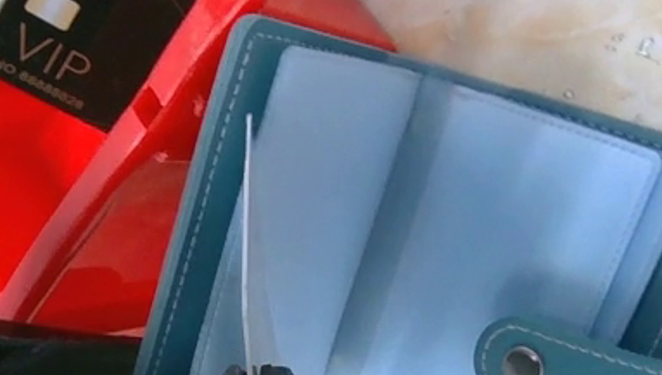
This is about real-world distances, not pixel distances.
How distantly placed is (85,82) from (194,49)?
0.060 meters

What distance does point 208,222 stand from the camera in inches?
6.07

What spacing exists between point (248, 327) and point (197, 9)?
6.8 centimetres

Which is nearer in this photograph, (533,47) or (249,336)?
(249,336)

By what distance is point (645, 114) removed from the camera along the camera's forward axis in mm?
177

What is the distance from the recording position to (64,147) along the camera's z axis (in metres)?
0.298

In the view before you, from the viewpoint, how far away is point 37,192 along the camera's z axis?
28.9 cm

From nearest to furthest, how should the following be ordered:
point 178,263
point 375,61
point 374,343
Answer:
point 178,263
point 375,61
point 374,343

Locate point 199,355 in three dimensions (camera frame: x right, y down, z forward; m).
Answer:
(-0.029, 0.037, 0.161)

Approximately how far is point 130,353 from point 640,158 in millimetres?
131

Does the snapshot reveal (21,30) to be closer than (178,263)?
No

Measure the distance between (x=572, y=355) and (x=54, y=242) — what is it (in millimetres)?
121

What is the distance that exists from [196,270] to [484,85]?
0.086 metres

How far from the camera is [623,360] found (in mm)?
154

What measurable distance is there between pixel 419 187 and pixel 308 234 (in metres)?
0.032

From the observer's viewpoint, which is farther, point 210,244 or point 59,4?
point 59,4

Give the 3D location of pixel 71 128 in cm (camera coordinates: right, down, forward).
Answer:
(-10.4, -2.3, 29.6)

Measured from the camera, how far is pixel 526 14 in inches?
7.62

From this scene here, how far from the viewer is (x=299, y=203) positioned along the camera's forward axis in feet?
0.555

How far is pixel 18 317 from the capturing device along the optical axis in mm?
186

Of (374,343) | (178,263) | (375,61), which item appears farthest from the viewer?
(374,343)

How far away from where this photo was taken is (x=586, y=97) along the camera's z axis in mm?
184

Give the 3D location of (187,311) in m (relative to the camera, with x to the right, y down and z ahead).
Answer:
(-0.031, 0.027, 0.158)
